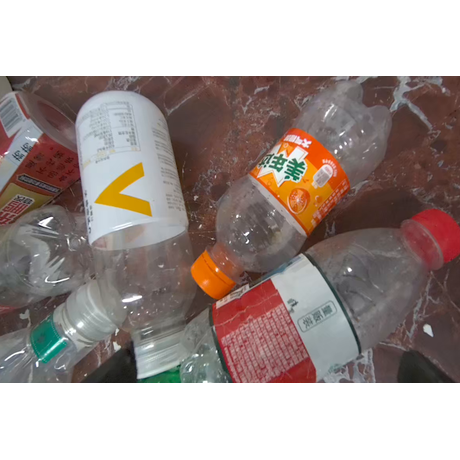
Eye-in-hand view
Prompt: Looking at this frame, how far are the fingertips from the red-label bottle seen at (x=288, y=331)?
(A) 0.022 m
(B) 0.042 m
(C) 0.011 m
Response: B

